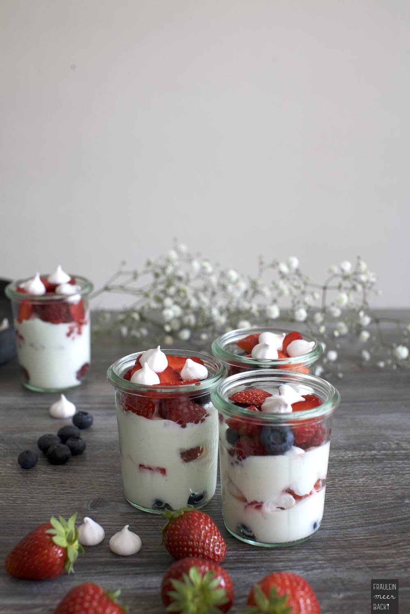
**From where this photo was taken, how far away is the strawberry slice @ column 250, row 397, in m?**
0.477 m

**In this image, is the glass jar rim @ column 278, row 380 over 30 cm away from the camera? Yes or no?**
yes

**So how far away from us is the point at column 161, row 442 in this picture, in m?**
0.491 m

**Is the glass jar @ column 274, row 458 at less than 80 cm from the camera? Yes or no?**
yes

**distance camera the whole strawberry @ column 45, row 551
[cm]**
43.7 cm

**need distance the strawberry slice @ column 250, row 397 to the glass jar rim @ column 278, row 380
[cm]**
3.7 cm

